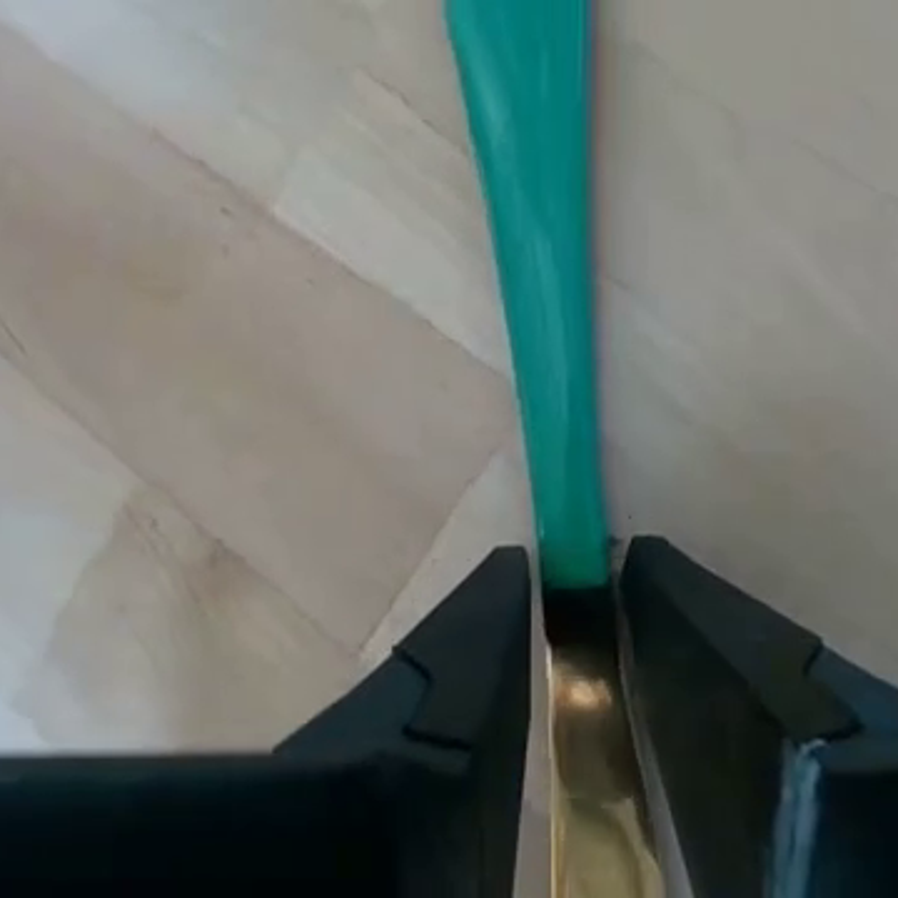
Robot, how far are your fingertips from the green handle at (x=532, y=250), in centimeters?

4.5 centimeters

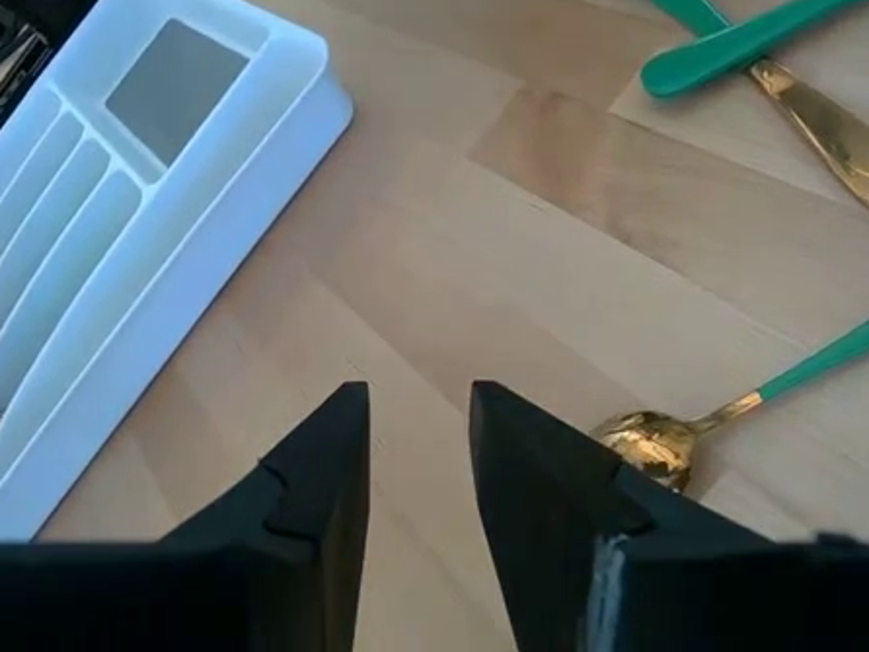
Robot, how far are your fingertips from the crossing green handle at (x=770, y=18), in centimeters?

23.8 centimeters

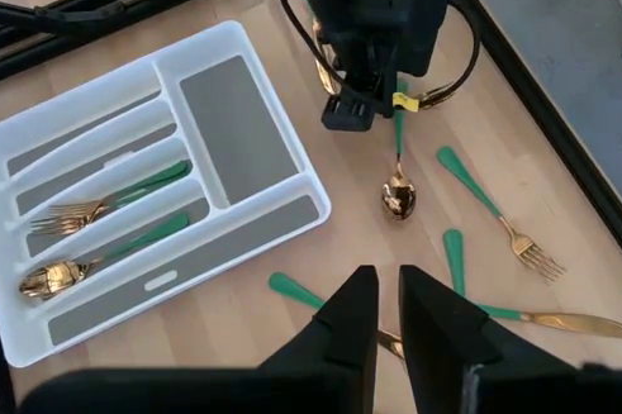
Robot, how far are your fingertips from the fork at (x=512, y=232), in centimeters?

41.9 centimeters

